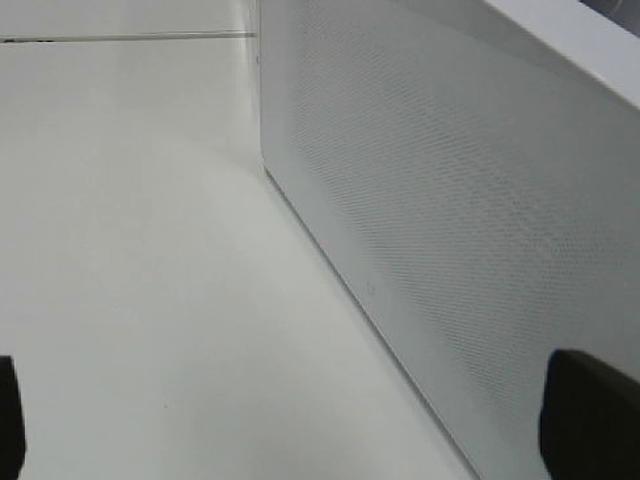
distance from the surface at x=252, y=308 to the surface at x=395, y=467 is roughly 136 millimetres
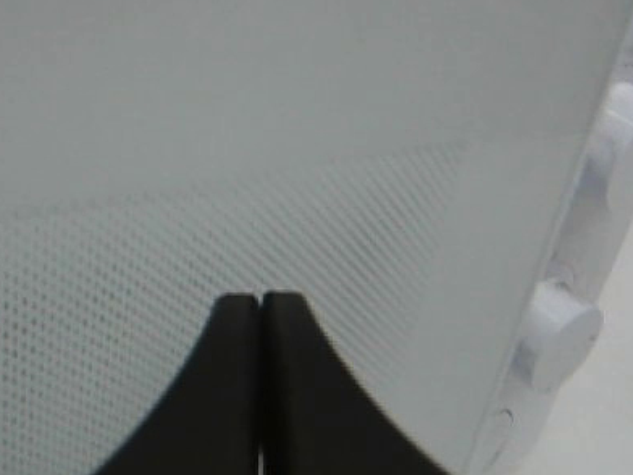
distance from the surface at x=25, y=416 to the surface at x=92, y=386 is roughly 13 millimetres
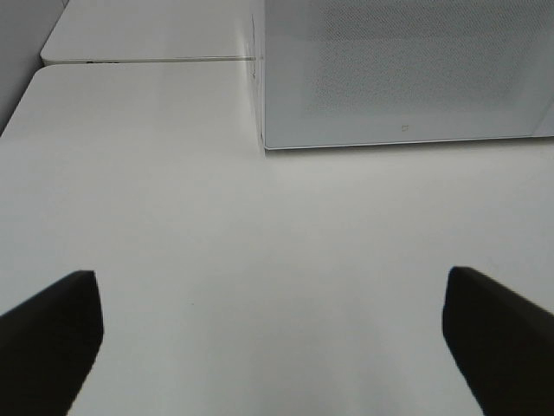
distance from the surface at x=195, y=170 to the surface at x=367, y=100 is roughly 210 millimetres
